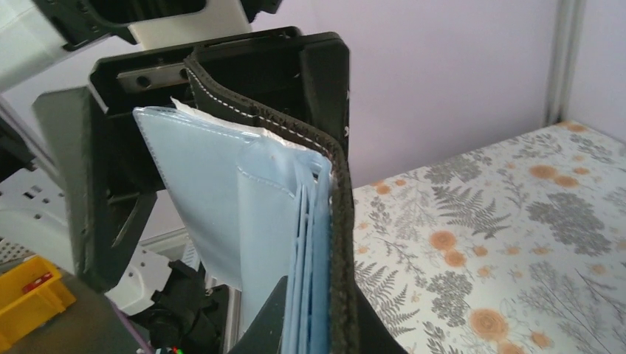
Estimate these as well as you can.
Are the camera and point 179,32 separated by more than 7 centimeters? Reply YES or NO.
YES
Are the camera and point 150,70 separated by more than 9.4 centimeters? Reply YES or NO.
YES
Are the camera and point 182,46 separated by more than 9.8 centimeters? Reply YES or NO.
YES
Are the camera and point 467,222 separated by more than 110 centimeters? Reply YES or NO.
NO
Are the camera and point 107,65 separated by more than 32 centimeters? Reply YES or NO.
NO
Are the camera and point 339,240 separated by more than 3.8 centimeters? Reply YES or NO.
YES
